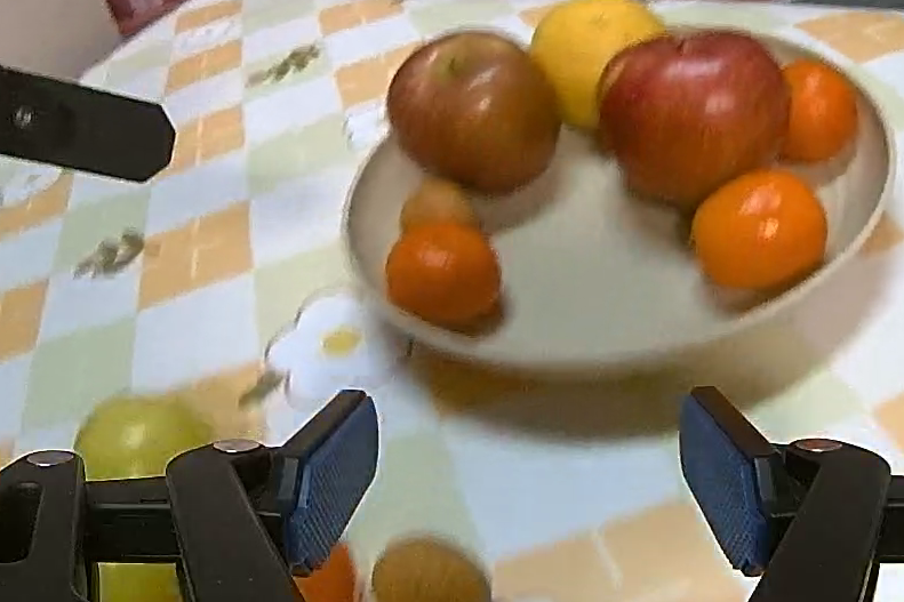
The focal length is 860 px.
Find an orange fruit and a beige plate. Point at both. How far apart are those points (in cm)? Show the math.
Orange fruit: pixel (761, 229), depth ≈ 24.6 cm
Beige plate: pixel (609, 291), depth ≈ 27.7 cm
Gap across the image ≈ 4.7 cm
Depth gap = 27.7 − 24.6 = 3.1 cm
Straight-line distance = √(gap across the image² + depth gap²) = √(4.7² + 3.1²) = 5.6 cm
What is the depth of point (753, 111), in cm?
25.9
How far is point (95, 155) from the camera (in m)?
0.169
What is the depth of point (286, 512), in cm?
9.4
